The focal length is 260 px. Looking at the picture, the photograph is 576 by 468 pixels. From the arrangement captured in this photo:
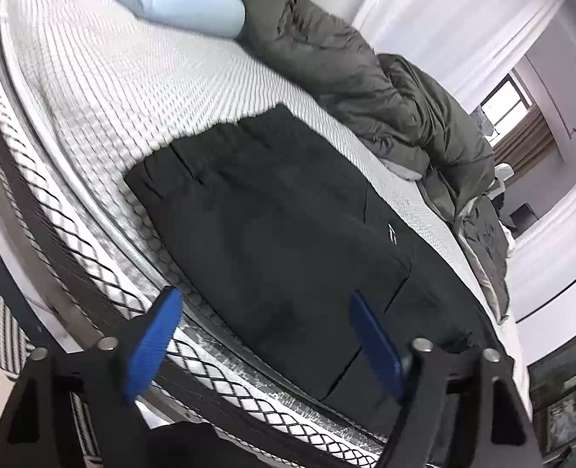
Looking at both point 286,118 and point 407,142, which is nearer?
point 286,118

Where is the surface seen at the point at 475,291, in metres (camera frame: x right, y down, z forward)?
(0.644, 0.199, 0.710)

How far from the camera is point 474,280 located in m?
0.76

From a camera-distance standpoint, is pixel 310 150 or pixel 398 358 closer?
pixel 398 358

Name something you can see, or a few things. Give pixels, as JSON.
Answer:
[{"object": "white mattress", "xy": [109, 78]}]

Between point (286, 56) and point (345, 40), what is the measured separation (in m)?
0.28

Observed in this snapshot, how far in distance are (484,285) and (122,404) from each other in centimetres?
103.8

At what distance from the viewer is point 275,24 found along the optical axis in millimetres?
564

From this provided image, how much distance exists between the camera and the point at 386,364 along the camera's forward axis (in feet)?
0.25

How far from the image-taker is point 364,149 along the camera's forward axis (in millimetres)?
677

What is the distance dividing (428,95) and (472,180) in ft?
1.23

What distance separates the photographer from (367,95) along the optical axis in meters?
0.62

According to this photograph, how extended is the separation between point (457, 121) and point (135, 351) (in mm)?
1136

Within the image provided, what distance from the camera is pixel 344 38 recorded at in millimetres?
677

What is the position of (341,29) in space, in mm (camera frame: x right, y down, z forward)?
(201, -687, 678)

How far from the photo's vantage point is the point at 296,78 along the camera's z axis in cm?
59.8

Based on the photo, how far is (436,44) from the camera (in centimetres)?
152.6

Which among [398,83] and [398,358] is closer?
[398,358]
